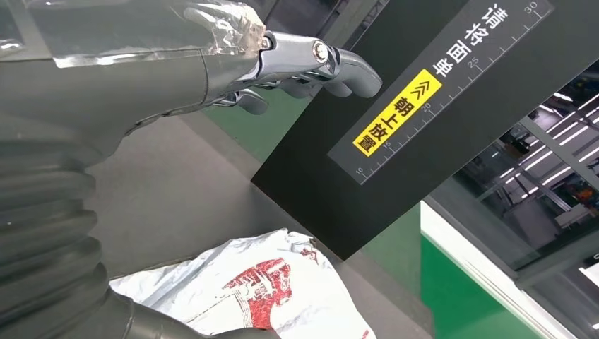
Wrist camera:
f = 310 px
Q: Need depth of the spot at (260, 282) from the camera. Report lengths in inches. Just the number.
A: 8.6
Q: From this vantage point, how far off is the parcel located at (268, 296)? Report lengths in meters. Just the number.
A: 0.216
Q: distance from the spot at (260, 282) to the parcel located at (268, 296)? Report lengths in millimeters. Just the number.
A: 11
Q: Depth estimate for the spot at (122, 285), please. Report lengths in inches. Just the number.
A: 7.5
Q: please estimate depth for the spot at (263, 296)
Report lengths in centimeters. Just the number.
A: 21.4
